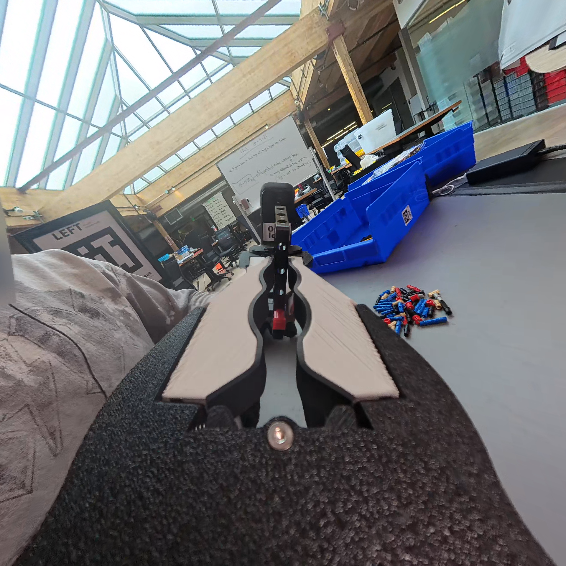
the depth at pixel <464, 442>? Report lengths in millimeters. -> Around 54 millimeters.
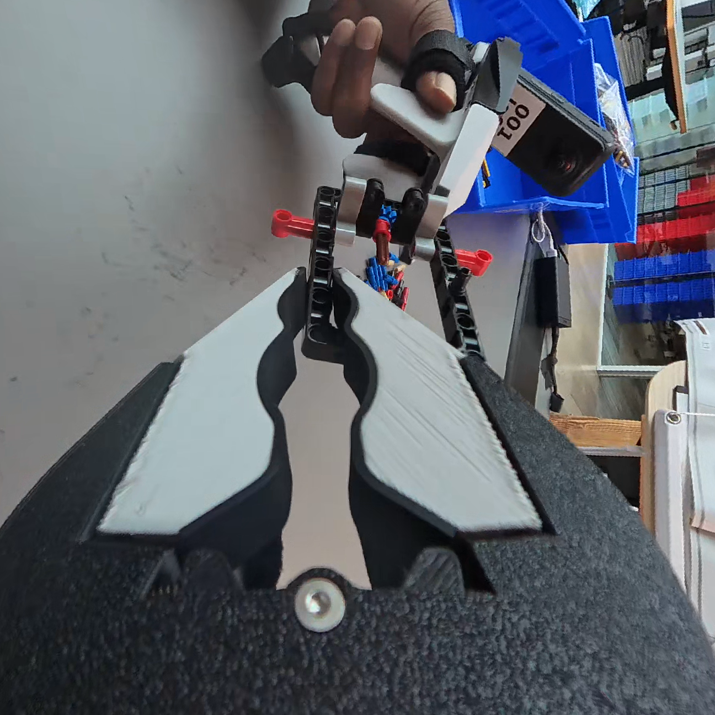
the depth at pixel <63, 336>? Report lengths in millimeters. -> Around 179 millimeters.
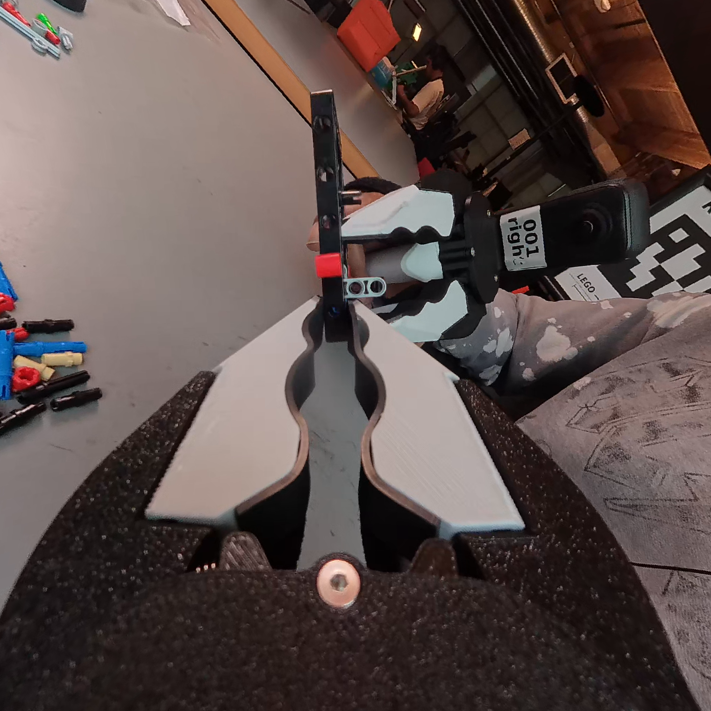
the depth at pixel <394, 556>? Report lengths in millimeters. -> Around 213 millimeters.
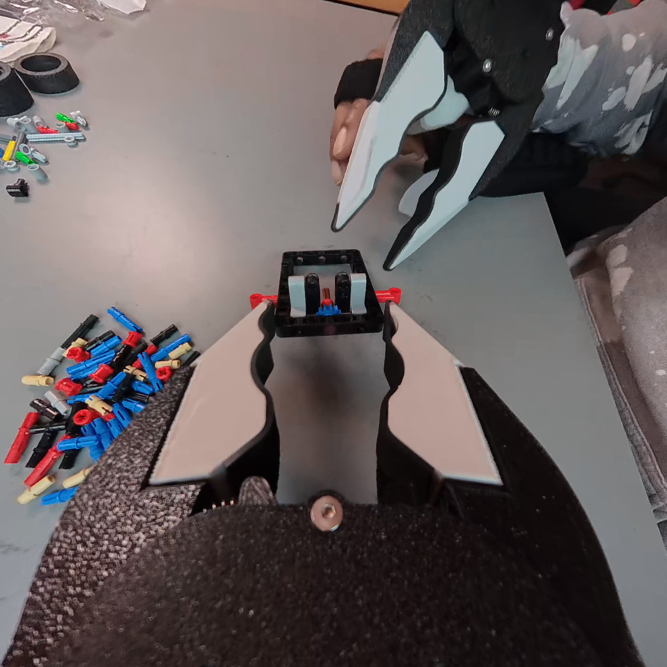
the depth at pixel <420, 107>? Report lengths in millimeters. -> Around 149 millimeters.
